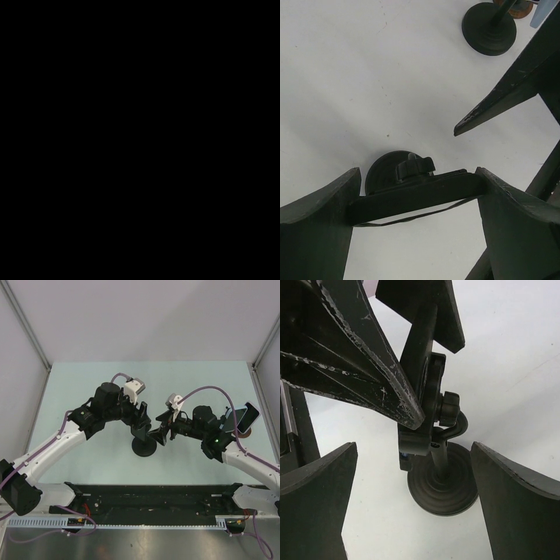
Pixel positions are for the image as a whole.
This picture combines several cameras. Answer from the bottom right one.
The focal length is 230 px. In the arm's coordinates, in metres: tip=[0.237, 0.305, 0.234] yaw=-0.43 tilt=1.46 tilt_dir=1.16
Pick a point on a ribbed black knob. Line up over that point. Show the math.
Ribbed black knob: pixel (448, 405)
Spot straight below the gripper: (412, 447)
Gap right in the picture ≈ 0.026 m
Gap up in the picture ≈ 0.032 m
Picture right, in the arm's axes = (cos(yaw), sin(yaw)) = (cos(-0.43), sin(-0.43)) = (0.909, -0.417)
Picture up, in the arm's axes = (-sin(yaw), cos(yaw)) = (0.417, 0.909)
Move = gap right · picture right + gap up · picture up = 0.026 · (0.909, -0.417) + 0.032 · (0.417, 0.909) = (0.037, 0.018) m
New position = tip + move = (0.237, 0.305) + (0.037, 0.018) = (0.274, 0.323) m
Distance to move = √(0.037² + 0.018²) = 0.041 m
Lined up before the move (within 0.02 m)? 0.041 ≥ 0.02, so no
